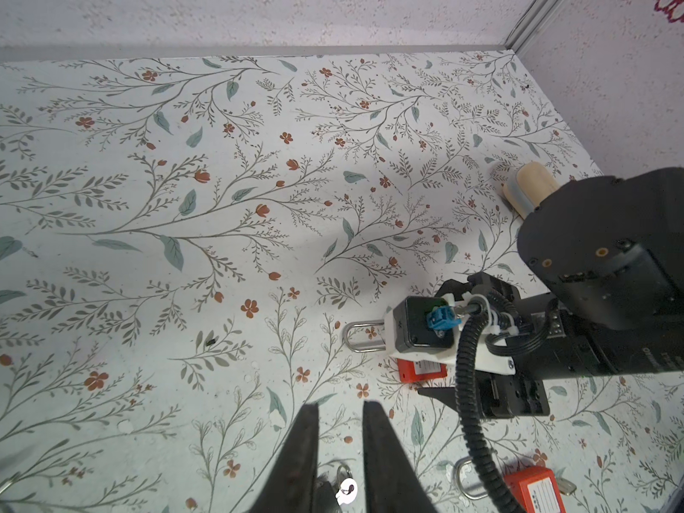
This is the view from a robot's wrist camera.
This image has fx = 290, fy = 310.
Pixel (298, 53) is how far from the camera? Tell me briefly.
Pixel (298, 53) is at a depth of 17.9 inches.

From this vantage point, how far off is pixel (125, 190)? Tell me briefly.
Pixel (125, 190) sits 11.4 inches from the camera.

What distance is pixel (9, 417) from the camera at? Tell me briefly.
The camera's distance to pixel (9, 417) comes out to 8.2 inches.

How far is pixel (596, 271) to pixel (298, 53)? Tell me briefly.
As the crow flies, pixel (596, 271) to pixel (298, 53) is 19.1 inches.

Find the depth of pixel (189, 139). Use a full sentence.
From where the picture was taken, pixel (189, 139) is about 13.0 inches away.

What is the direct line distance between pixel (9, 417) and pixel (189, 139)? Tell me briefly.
The Euclidean distance from pixel (9, 417) to pixel (189, 139) measures 10.8 inches.

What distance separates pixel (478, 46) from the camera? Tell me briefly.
The range from the camera to pixel (478, 46) is 25.2 inches.

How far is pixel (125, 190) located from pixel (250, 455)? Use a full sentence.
Pixel (250, 455) lies at a distance from pixel (125, 190) of about 10.4 inches.

